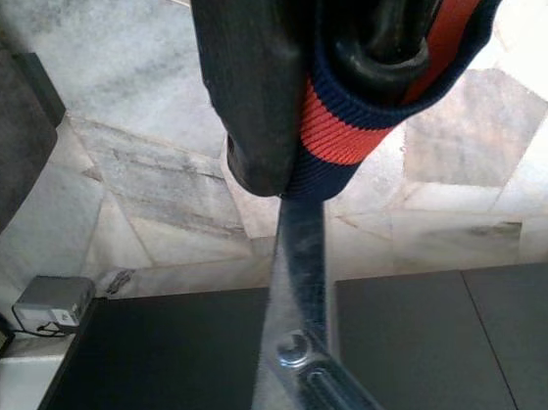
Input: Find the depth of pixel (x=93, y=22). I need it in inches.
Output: 27.1 in
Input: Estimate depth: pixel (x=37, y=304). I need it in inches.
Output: 40.3 in
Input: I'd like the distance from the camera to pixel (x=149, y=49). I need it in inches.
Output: 27.8 in
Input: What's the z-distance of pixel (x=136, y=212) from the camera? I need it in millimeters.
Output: 936 mm
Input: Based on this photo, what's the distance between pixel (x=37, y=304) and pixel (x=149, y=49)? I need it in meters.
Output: 0.731 m
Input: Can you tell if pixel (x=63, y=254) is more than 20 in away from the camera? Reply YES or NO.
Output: YES
